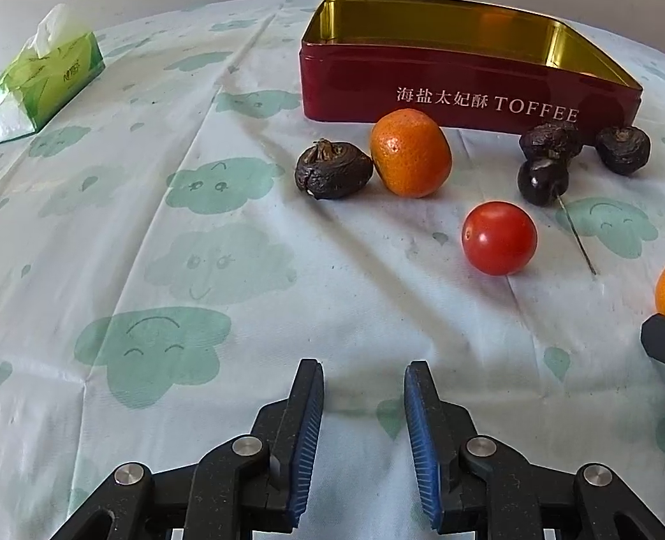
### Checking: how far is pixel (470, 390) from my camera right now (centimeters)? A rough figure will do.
around 12 centimeters

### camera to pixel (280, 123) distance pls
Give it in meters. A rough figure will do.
around 0.24 meters

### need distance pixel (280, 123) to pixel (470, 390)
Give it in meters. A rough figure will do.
around 0.19 meters

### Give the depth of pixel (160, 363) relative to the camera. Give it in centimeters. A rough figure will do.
around 14 centimeters

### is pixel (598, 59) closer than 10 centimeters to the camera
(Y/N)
N

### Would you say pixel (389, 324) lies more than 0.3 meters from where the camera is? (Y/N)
N

